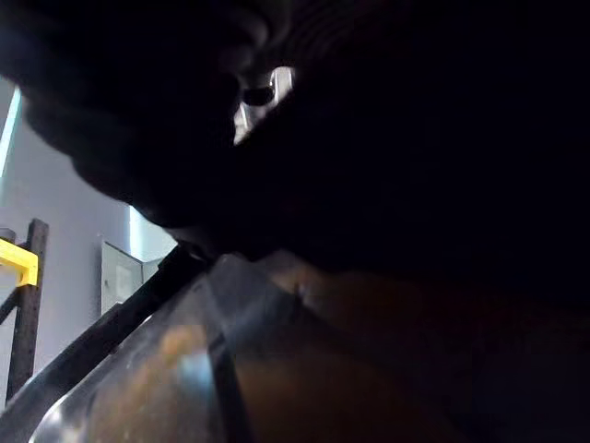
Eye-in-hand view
Q1. Estimate how far from the lens pixel (x=128, y=134) is.
a: 4 cm
b: 7 cm
c: 12 cm
A1. b

Q2. What's the camera depth reading for pixel (x=75, y=136)?
a: 12 cm
b: 7 cm
A2. b

Q3. Which object has the greater depth, pixel (x=41, y=52) or pixel (x=231, y=392)?
a: pixel (x=41, y=52)
b: pixel (x=231, y=392)
A3. b

